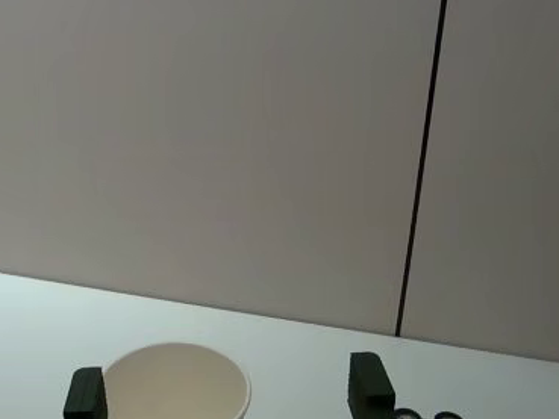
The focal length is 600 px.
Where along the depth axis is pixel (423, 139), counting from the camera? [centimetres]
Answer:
48.9 cm or so.
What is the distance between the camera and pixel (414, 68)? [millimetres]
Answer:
Approximately 464 mm.
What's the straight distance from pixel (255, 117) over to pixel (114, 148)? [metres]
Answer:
Roughly 0.141 m in a straight line.
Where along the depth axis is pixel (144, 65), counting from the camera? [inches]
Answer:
Pixel (144, 65) sits about 19.8 in away.
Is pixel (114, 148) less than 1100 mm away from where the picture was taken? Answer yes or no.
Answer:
yes
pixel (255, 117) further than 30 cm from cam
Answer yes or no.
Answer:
yes
